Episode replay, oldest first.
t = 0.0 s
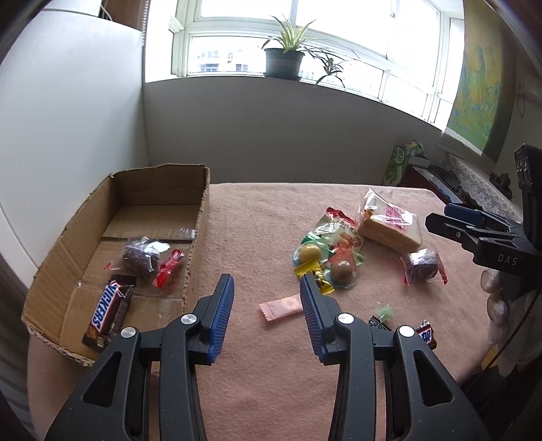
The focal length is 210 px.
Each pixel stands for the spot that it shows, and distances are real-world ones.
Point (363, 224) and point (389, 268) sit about 0.070 metres from each other.
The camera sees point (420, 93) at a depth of 1.323 metres.
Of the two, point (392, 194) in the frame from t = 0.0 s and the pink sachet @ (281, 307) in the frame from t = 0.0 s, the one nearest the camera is the pink sachet @ (281, 307) in the frame from t = 0.0 s.
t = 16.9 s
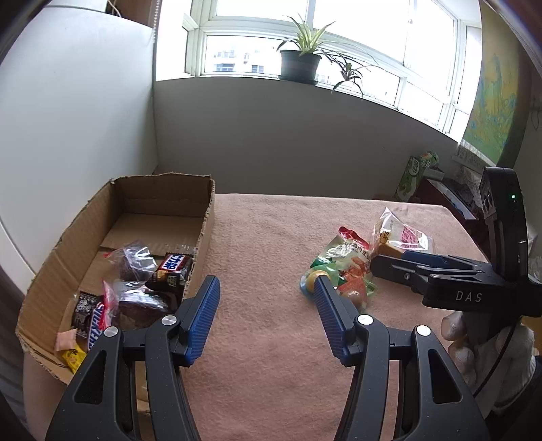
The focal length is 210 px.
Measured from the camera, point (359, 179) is 0.850 metres away.
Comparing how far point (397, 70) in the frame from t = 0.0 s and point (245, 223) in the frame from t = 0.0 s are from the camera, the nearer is point (245, 223) in the frame from t = 0.0 s.
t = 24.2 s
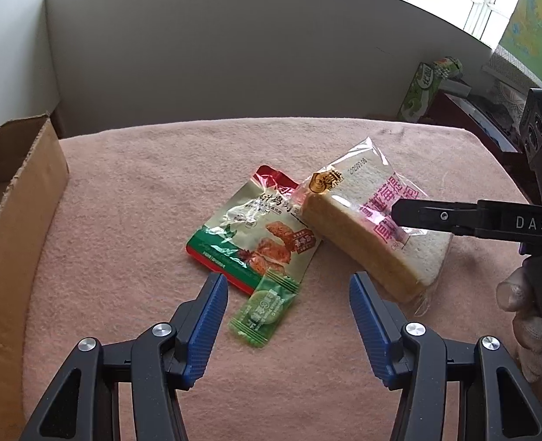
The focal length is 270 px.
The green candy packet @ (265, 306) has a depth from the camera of 0.154 metres.
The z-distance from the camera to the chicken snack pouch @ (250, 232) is 0.178 metres.
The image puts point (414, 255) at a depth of 0.153 metres.
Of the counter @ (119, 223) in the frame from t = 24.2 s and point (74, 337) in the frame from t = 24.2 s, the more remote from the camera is the counter @ (119, 223) in the frame from t = 24.2 s.
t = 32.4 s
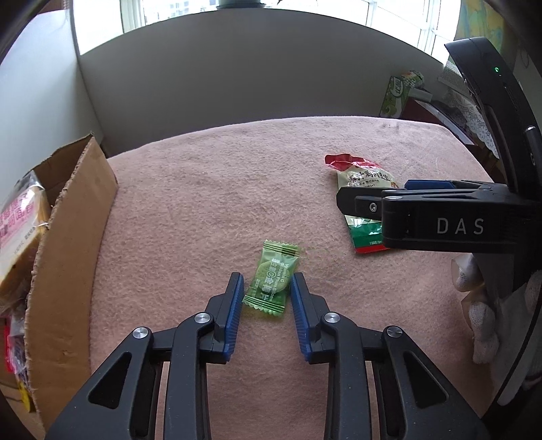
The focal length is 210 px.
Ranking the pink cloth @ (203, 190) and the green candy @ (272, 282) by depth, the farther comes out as the pink cloth.
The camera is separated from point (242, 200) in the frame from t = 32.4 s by 0.161 metres.
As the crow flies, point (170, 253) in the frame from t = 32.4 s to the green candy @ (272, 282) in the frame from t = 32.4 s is 0.073 metres.
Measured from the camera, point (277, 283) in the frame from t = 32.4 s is 0.115 metres away.
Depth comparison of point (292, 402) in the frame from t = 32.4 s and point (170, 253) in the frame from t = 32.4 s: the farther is point (170, 253) in the frame from t = 32.4 s.
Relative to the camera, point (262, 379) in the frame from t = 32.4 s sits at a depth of 0.090 metres.
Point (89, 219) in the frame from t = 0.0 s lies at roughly 0.196 metres from the camera.
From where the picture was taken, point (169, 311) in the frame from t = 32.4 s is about 0.111 metres away.
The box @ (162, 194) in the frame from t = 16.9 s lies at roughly 0.258 metres from the camera.
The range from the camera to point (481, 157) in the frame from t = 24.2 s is 0.321 metres.
